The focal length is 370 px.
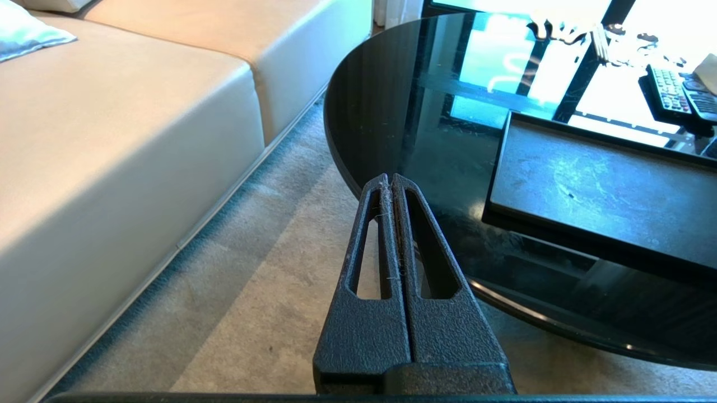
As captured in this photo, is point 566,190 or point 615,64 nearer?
point 566,190

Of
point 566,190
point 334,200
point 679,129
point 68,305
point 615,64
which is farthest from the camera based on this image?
point 334,200

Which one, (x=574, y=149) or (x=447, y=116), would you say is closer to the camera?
(x=574, y=149)

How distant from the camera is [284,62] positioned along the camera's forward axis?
1.006 m

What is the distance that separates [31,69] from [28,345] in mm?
570

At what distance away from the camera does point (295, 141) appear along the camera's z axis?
1328mm

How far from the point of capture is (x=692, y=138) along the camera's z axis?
0.652 meters

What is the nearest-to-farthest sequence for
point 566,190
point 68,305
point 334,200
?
point 566,190, point 68,305, point 334,200

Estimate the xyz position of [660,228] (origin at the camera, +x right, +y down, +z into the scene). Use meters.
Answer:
(0.411, 0.025, 0.495)

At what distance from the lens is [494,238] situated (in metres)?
0.485

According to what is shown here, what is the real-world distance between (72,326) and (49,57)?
23.67 inches

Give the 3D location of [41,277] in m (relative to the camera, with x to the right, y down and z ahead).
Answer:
(-0.465, 0.100, 0.538)

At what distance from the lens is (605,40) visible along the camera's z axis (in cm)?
93.6

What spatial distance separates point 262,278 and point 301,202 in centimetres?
28.2

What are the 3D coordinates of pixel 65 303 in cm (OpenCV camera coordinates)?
(-47.2, 15.2, 59.1)

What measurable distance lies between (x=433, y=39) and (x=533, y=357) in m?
0.776

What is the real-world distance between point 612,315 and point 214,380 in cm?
73.3

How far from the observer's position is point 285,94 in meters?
1.071

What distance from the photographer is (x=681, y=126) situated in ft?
2.218

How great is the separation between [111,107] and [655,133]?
1006 mm

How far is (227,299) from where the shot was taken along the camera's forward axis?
903mm

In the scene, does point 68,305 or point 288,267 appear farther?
point 288,267

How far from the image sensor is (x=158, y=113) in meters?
0.687
